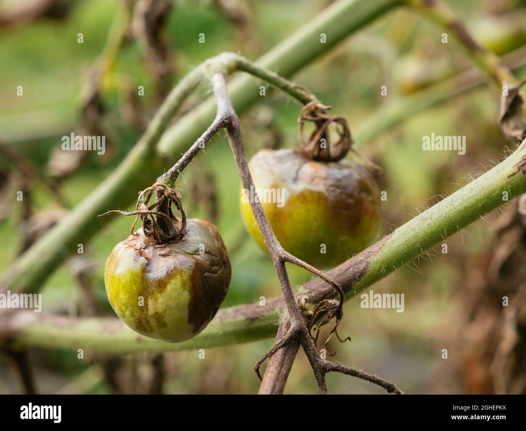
Q: For this photo, is the dried calyx seen at <158, 213> or the green unripe fruit seen at <314, 205> closer to the camera?
A: dried calyx
Q: Give an estimate of the distance between the spot at <239, 314> and the dried calyx seen at <158, 213>. Give it in centimetres. Just the number.
A: 5
Q: the spot at <321, 179> further from lens than the spot at <117, 202>
A: No
